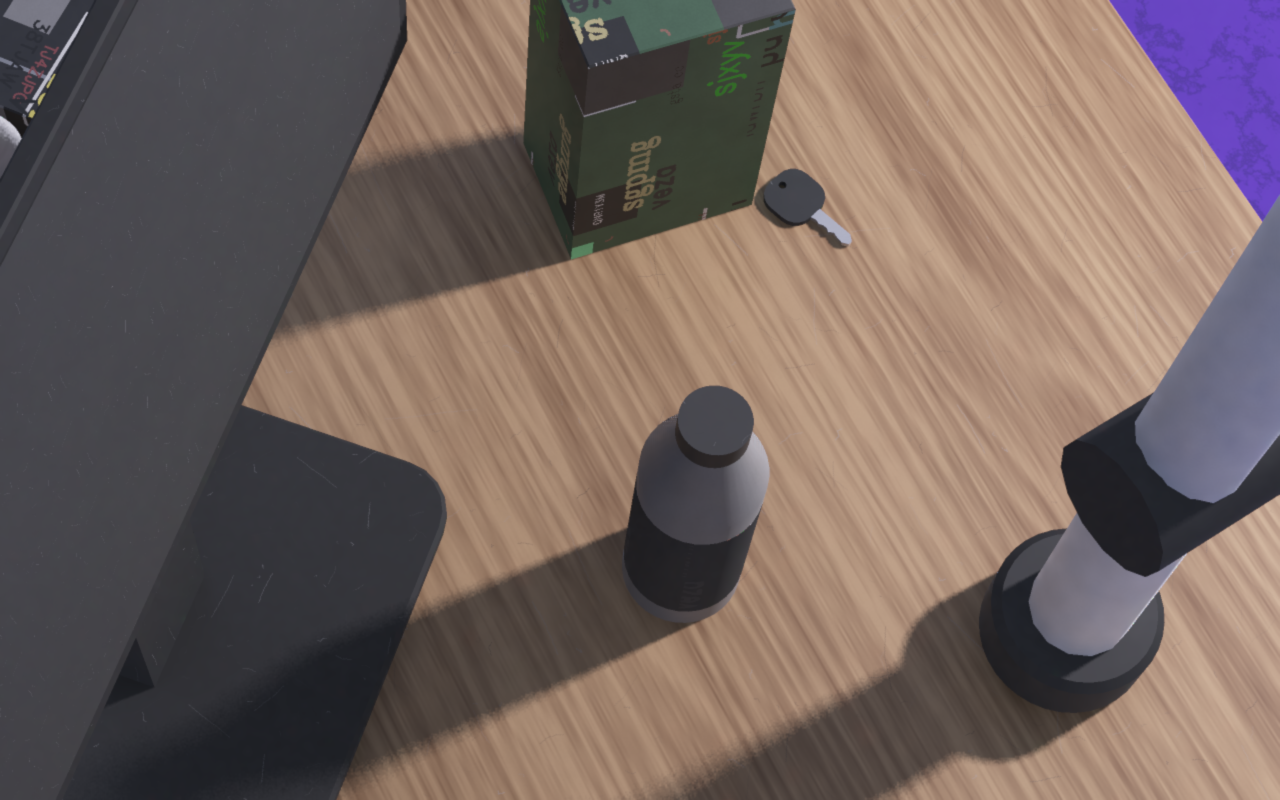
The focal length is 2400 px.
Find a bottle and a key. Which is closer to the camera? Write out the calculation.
Bottle: at (695, 507), depth: about 96.4 cm
Key: at (801, 203), depth: about 116.4 cm
Depths: 96.4 < 116.4
Answer: bottle
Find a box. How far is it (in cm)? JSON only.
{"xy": [649, 110], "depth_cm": 104.4}
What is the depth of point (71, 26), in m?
1.138
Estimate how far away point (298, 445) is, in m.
1.087
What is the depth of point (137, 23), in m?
0.700
